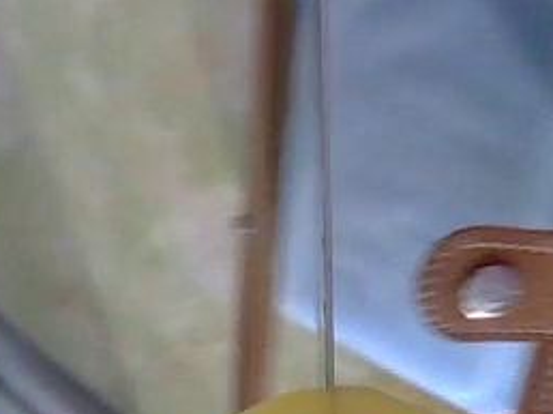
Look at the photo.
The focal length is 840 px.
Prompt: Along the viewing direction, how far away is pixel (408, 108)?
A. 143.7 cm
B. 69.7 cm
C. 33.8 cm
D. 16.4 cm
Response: D

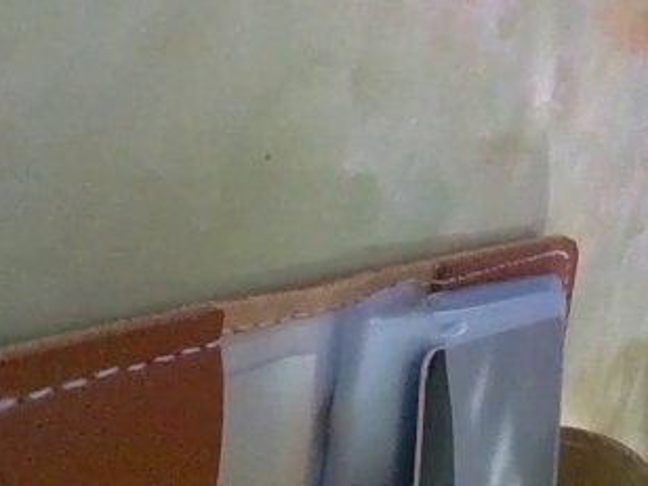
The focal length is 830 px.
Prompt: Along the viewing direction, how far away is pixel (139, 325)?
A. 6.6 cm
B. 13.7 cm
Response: A

